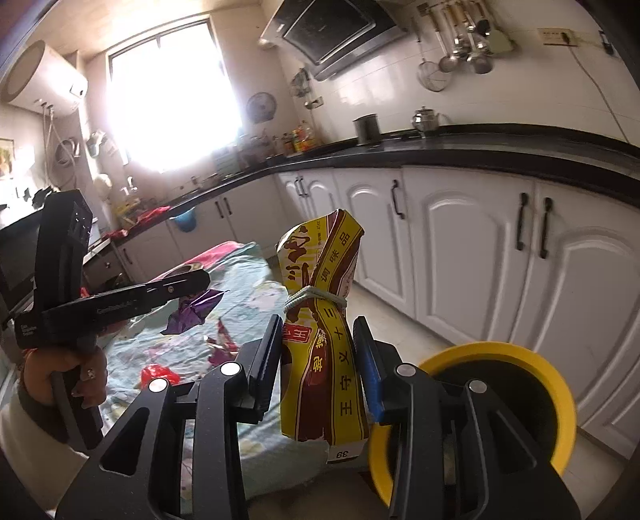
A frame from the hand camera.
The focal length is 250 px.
> Relative to the spot at pixel 298,387, how far back does the spot at pixel 136,159 sit (cm)? Digits only.
149
> Distance from camera: which is greater, the spot at pixel 449,228 or the spot at pixel 173,77?
spot at pixel 173,77
> What's the camera-distance offset of the spot at pixel 239,100 beyond the spot at pixel 233,316 (cm)? Digits only.
138
> What's the depth to the spot at pixel 338,101 (cm)? Digits only.
150
> Work out how far the spot at pixel 239,100 is from the spot at pixel 173,77. Answer in cm. Digits only.
75
